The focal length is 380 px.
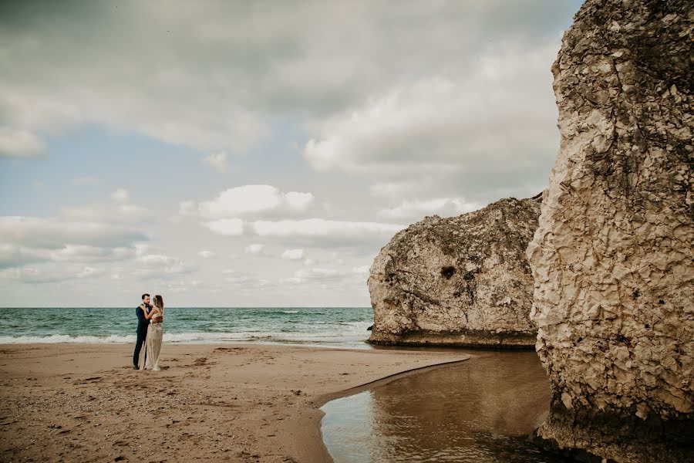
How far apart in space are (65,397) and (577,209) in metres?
9.08

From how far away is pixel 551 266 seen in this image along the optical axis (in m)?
5.52

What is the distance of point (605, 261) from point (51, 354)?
55.6ft

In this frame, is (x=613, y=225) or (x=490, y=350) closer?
(x=613, y=225)

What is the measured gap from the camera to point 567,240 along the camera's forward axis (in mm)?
5297

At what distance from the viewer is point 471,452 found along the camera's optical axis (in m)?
5.26

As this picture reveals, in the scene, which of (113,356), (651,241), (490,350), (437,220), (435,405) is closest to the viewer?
(651,241)

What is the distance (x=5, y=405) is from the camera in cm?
630

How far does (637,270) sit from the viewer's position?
463 cm

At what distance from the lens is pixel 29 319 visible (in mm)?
42688

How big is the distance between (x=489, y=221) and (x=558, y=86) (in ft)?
50.1

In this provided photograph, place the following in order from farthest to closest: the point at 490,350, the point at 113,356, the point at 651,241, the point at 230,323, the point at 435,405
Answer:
the point at 230,323 → the point at 490,350 → the point at 113,356 → the point at 435,405 → the point at 651,241

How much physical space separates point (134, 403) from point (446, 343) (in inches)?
611

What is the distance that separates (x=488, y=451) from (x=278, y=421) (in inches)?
126

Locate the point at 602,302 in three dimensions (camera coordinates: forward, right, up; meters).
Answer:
(4.88, 3.25, -0.91)

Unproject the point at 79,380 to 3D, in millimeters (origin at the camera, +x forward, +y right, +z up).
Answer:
(8758, -6111, -3403)

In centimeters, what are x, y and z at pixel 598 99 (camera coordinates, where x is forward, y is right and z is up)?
(519, 340, 178)

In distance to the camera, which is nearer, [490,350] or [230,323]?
[490,350]

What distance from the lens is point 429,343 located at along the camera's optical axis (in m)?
19.8

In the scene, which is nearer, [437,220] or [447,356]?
[447,356]

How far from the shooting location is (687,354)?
4.24 meters

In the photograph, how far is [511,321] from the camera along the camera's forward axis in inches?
703

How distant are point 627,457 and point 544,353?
1.47 metres
